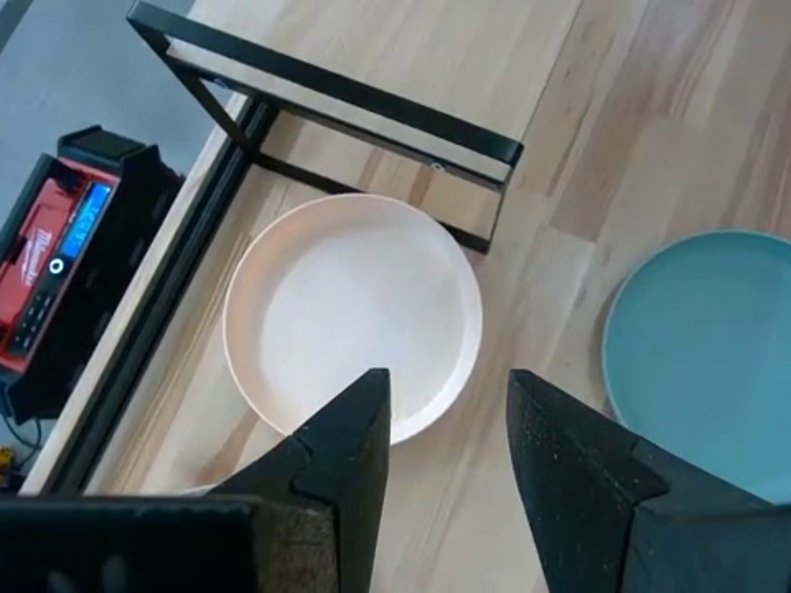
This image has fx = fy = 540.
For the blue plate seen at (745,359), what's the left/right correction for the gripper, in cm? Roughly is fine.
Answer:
It's 23 centimeters to the right.
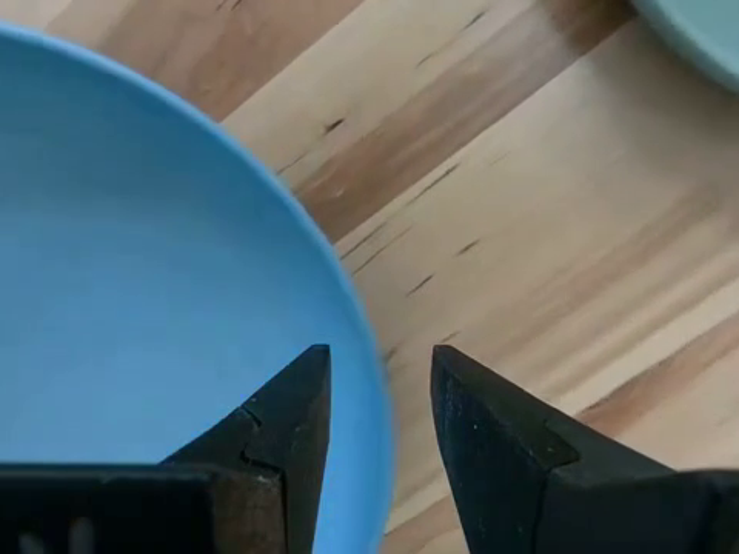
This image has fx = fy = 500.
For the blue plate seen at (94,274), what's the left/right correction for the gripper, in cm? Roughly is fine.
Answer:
It's 8 centimeters to the left.
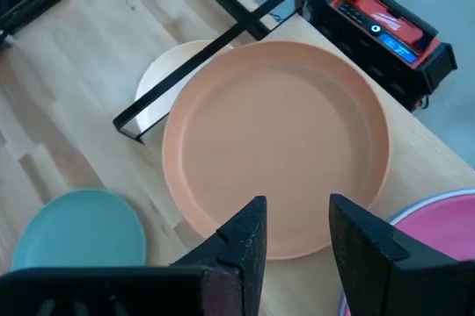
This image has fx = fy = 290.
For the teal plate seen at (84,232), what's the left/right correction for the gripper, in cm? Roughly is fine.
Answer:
It's 28 centimeters to the left.
